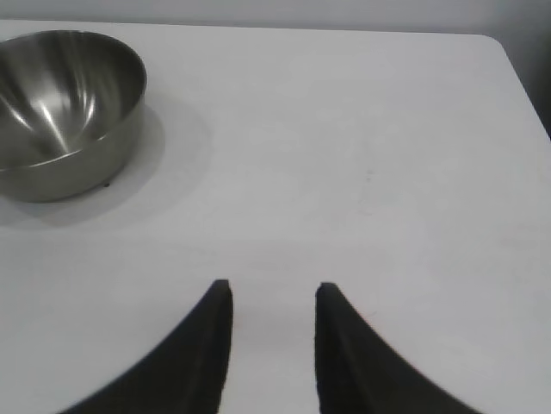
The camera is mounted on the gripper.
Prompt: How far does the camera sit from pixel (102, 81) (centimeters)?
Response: About 48.3 centimeters.

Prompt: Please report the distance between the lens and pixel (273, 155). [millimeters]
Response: About 469 millimeters.

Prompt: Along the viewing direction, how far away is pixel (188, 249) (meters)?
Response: About 0.392 meters.

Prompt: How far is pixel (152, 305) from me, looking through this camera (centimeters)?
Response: About 35.7 centimeters.

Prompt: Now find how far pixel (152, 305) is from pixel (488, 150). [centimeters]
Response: About 37.0 centimeters.

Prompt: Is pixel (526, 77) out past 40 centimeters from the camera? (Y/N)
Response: Y.

